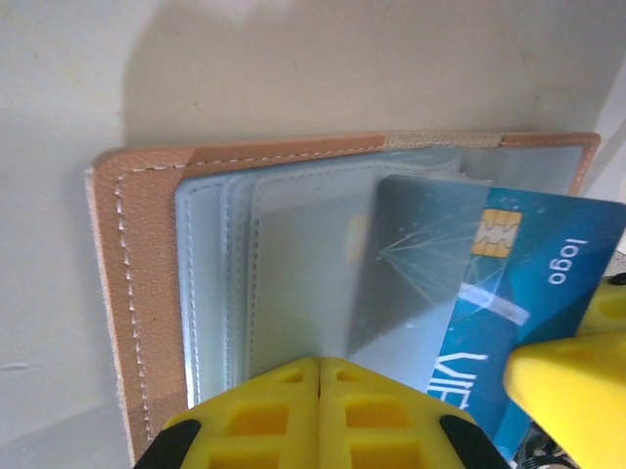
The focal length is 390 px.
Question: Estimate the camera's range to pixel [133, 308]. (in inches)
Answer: 2.5 in

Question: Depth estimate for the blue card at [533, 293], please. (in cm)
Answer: 9.3 cm

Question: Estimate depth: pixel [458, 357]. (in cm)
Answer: 10.1 cm

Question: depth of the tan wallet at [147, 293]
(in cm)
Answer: 6.4 cm

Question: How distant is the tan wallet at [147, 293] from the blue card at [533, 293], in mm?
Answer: 86 mm

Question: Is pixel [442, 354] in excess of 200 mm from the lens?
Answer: No

